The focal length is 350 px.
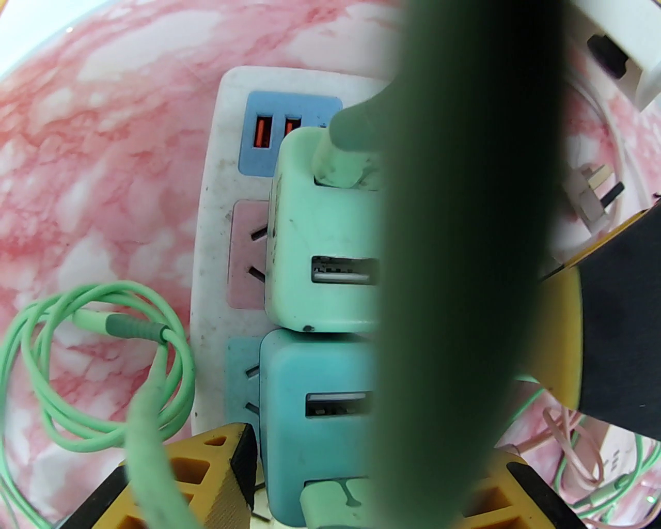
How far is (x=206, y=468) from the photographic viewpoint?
2.68 inches

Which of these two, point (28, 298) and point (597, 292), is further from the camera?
point (28, 298)

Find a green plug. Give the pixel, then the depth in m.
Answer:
[320, 232], 0.062 m

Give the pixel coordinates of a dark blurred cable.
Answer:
(465,259)

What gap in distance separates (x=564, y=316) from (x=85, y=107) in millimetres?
208

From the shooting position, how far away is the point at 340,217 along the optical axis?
0.06 metres

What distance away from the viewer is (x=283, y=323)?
0.06 metres

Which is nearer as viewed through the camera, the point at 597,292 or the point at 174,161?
the point at 597,292

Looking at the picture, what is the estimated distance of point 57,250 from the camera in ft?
0.40

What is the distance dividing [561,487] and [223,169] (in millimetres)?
261

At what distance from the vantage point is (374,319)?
0.06 m

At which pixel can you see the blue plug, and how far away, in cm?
(310,372), 6.0 cm

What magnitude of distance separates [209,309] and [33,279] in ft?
0.33

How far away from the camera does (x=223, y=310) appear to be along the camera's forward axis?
102 millimetres

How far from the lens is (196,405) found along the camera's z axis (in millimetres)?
96

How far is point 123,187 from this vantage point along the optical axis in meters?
0.13

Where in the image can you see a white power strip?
(216,155)

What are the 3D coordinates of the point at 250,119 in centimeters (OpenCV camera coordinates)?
(-2.4, -5.0, 10.9)

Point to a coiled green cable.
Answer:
(129, 326)

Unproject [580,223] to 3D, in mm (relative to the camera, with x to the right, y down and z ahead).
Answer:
(158, -26, 165)

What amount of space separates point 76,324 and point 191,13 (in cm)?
16.9

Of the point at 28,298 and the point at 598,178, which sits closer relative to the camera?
the point at 28,298
